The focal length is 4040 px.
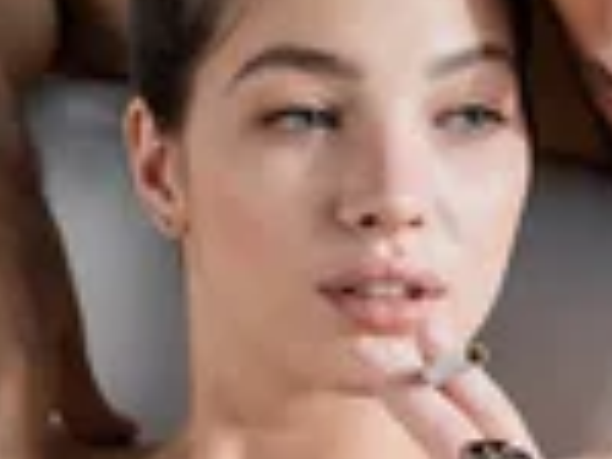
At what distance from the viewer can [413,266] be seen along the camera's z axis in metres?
1.48

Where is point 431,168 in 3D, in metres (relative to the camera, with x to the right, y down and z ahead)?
(0.05, -0.02, 1.49)

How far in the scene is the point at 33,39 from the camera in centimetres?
192

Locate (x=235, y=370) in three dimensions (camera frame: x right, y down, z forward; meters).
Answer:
(-0.03, 0.05, 1.57)

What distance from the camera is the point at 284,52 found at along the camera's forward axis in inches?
59.0

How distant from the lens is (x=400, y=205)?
1.47m

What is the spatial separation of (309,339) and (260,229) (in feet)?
0.15

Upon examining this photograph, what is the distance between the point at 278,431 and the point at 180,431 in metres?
0.18

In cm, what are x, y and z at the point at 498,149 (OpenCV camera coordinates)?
(7, -3, 151)

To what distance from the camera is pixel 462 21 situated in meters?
1.50

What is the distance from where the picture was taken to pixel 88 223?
6.13ft

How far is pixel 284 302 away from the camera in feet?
4.97

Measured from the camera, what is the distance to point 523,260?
5.85ft

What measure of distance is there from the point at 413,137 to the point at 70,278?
0.32 metres

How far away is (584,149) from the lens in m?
1.85
